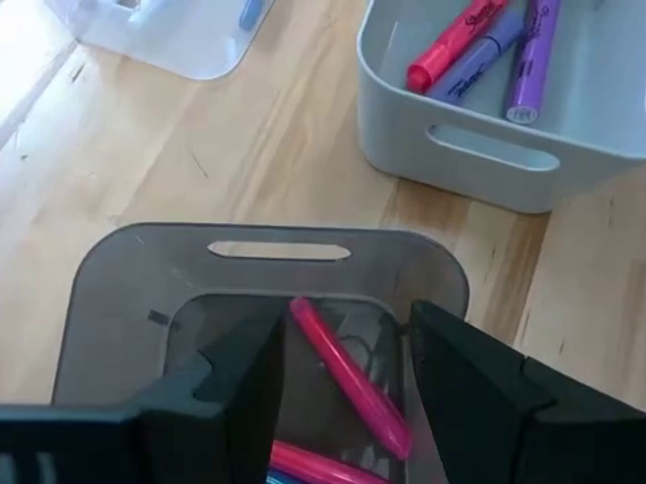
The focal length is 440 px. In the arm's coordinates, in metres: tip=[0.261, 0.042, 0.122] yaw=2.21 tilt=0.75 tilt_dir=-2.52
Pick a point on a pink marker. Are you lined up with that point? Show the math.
Pink marker: pixel (381, 416)
Going straight down, the gripper lands at: (334, 375)
Offset right in the image ~ 0.022 m
Offset up in the image ~ -0.019 m
Image right, in the arm's axes = (cos(yaw), sin(yaw)) = (cos(2.21), sin(2.21)) = (-0.597, 0.803)
Image up, in the arm's axes = (-sin(yaw), cos(yaw)) = (-0.803, -0.597)
Move = offset right * image right + offset up * image up = 0.022 * (-0.597, 0.803) + (-0.019) * (-0.803, -0.597) = (0.002, 0.029) m
Target = tip + move = (0.261, 0.042) + (0.002, 0.029) = (0.263, 0.071) m
Length of the move = sqrt(0.002**2 + 0.029**2) = 0.029 m
Lined up (within 0.02 m)? 0.029 >= 0.02, so no
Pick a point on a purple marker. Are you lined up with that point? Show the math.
Purple marker: pixel (533, 54)
Going straight down, the gripper lands at: (334, 375)
Offset right in the image ~ 0.122 m
Offset up in the image ~ 0.184 m
Image right, in the arm's axes = (cos(yaw), sin(yaw)) = (cos(2.21), sin(2.21)) = (-0.597, 0.803)
Image up, in the arm's axes = (-sin(yaw), cos(yaw)) = (-0.803, -0.597)
Move = offset right * image right + offset up * image up = 0.122 * (-0.597, 0.803) + 0.184 * (-0.803, -0.597) = (-0.221, -0.012) m
Target = tip + move = (0.261, 0.042) + (-0.221, -0.012) = (0.040, 0.030) m
Length of the move = sqrt((-0.221)**2 + (-0.012)**2) = 0.221 m
Lined up (within 0.02 m)? 0.221 >= 0.02, so no
